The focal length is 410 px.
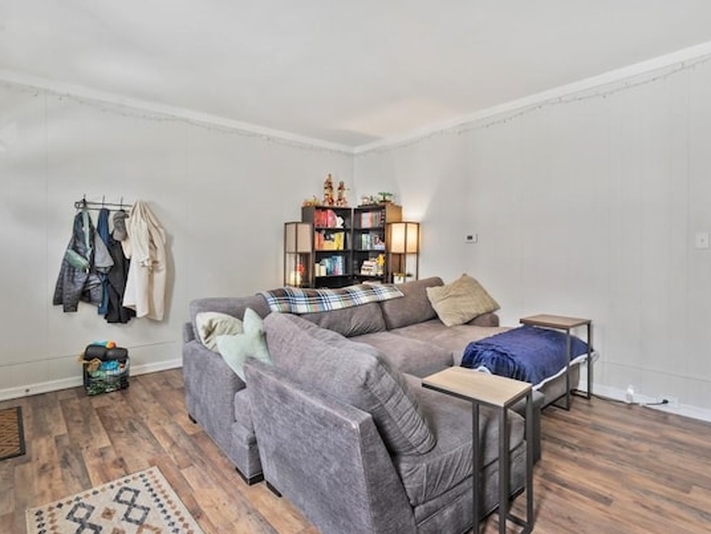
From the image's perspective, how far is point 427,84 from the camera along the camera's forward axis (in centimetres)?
365

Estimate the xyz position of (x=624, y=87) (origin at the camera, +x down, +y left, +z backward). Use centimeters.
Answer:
(-148, -220, -345)

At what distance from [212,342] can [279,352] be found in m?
0.84

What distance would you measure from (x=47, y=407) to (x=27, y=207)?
169 cm

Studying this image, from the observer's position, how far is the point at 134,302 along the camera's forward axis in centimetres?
381

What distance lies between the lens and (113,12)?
7.99ft

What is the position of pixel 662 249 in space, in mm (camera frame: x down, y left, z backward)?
(-141, -2380, -3295)

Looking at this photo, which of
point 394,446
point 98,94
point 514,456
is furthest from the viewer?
point 98,94

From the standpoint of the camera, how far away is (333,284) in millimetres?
5577

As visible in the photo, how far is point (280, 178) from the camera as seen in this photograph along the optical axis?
511 cm

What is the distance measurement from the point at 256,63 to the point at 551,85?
261 cm

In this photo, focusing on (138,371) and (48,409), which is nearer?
(48,409)

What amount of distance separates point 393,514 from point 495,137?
3832 mm

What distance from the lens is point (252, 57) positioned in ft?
10.1

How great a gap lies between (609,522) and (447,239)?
10.5ft

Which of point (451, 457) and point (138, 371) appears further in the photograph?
point (138, 371)

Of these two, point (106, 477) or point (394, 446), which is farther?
point (106, 477)

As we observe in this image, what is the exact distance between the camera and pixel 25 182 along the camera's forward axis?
132 inches

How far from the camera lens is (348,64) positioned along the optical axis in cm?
322

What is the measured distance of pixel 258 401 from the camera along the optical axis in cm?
194

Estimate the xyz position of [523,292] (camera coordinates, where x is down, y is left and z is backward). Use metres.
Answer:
(0.25, -1.65, -4.11)

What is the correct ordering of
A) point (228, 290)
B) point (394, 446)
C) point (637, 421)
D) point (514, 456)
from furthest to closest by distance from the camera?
1. point (228, 290)
2. point (637, 421)
3. point (514, 456)
4. point (394, 446)

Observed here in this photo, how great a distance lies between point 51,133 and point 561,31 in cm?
419
